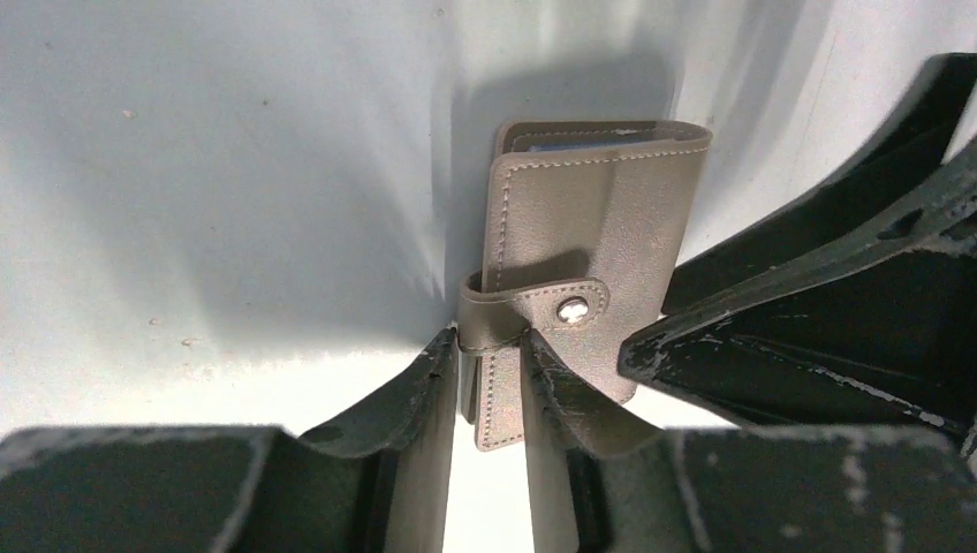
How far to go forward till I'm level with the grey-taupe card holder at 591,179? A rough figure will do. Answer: 2 centimetres from the fingertips.
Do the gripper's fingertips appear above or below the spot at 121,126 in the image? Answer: The gripper's fingertips appear below the spot at 121,126 in the image.
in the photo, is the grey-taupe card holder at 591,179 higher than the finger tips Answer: Yes.
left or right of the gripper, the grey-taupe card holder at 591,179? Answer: That's right.
